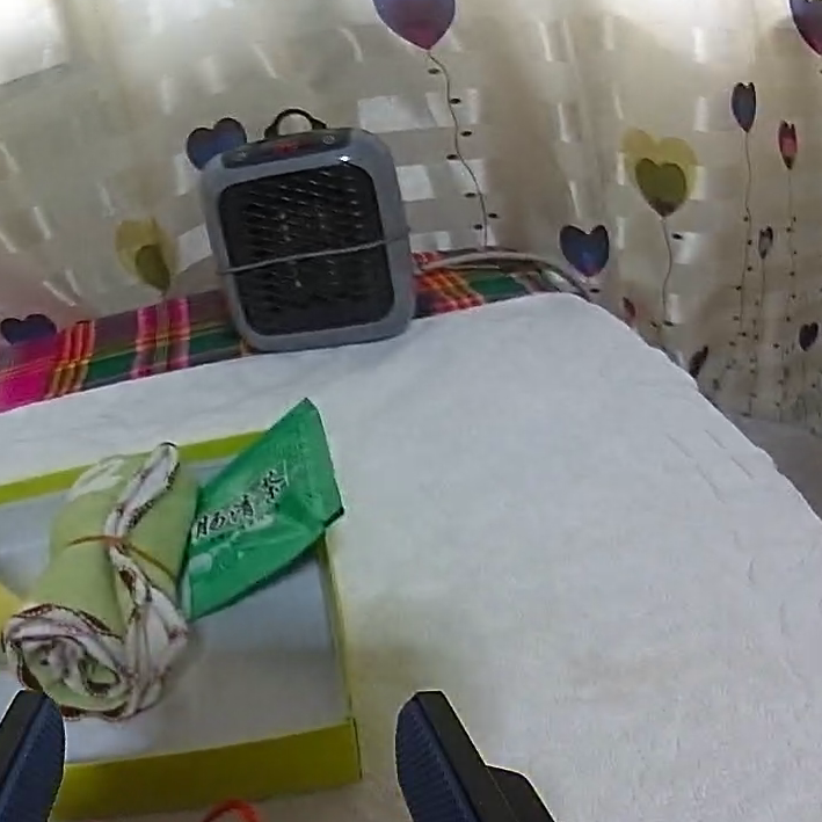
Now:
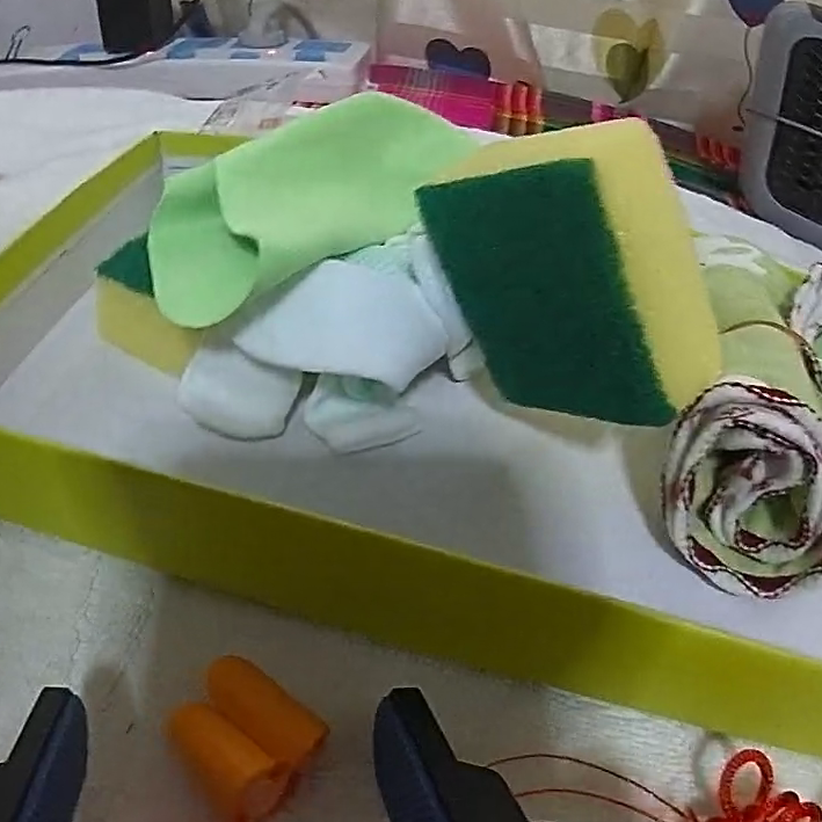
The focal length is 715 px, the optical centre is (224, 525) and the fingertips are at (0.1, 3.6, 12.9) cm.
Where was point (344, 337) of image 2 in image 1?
out of view
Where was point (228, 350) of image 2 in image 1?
out of view
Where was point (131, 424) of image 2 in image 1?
out of view
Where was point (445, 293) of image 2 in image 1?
out of view
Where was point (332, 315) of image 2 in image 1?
out of view
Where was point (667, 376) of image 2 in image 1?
out of view
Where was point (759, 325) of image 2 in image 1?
[72, 544]
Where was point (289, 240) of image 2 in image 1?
out of view
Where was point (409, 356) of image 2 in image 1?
out of view
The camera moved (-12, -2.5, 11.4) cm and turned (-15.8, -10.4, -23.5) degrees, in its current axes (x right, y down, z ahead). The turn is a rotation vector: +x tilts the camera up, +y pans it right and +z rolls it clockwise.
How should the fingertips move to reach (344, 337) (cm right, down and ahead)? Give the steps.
Same point in image 1: out of view, so can't triangulate
Depth by eye ≈ 13.7 cm
Right of the camera = (x − centre x) × depth ÷ focal length = (344 − 224) × 13.7 ÷ 715 = 2.3 cm
Down from the camera = (y − centre y) × depth ÷ focal length = (337 − 525) × 13.7 ÷ 715 = -3.6 cm
Offset = (right, down, depth) − fingertips = (2.3, -3.6, 13.7) − (0.1, 3.6, 12.9) = (2.2, -7.2, 0.8) cm
Between the fingers? no
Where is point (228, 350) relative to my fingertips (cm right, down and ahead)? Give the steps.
Same point in image 1: out of view, so can't triangulate
Depth by eye ≈ 14.4 cm
Right of the camera = (x − centre x) × depth ÷ focal length = (228 − 224) × 14.4 ÷ 715 = 0.1 cm
Down from the camera = (y − centre y) × depth ÷ focal length = (350 − 525) × 14.4 ÷ 715 = -3.5 cm
Offset = (right, down, depth) − fingertips = (0.1, -3.5, 14.4) − (0.1, 3.6, 12.9) = (0.0, -7.1, 1.5) cm
Between the fingers? no
